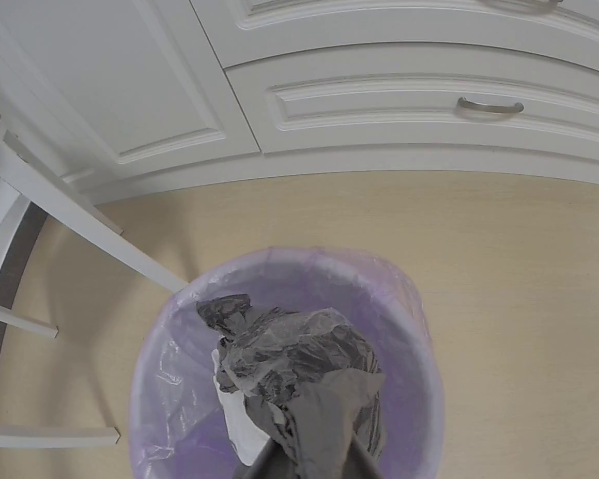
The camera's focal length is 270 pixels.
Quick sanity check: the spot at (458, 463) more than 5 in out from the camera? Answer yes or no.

Yes

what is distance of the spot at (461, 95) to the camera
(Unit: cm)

35.1 cm

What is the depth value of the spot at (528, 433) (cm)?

24.2 cm

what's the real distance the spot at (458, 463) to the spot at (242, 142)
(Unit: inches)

25.3 in

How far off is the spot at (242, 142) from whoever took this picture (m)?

0.507 m

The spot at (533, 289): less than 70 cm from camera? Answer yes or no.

Yes

